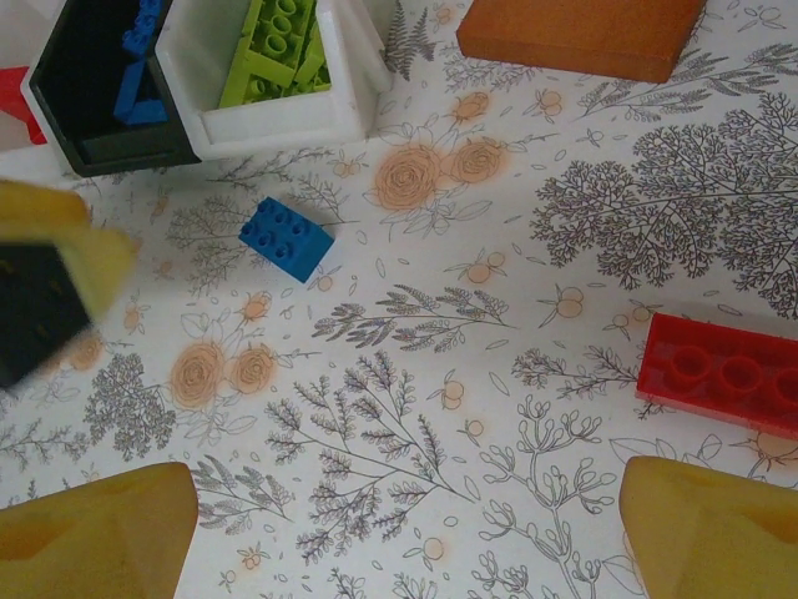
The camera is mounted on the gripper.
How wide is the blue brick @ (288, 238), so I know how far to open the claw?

3.2 cm

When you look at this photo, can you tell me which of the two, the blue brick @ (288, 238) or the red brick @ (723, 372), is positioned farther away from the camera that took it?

the blue brick

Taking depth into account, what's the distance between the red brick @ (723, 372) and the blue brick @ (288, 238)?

21.8 cm

